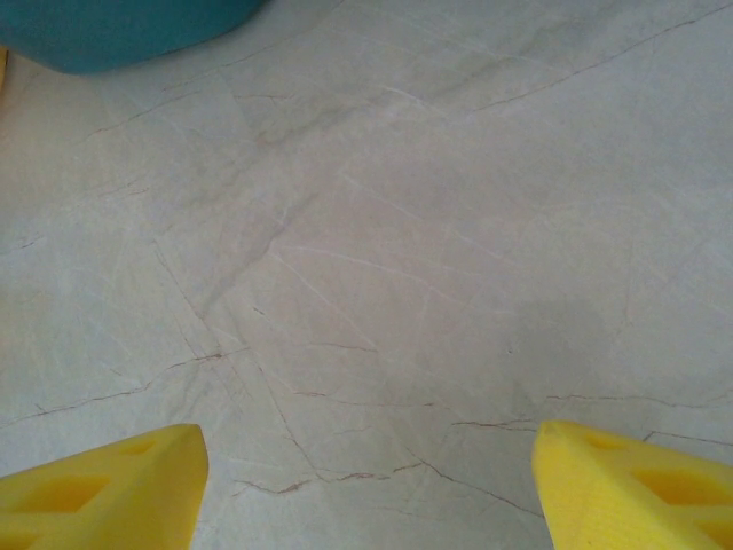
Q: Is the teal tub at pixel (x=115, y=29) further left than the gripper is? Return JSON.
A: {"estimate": true}
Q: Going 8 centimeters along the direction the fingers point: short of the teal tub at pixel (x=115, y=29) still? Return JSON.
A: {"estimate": true}
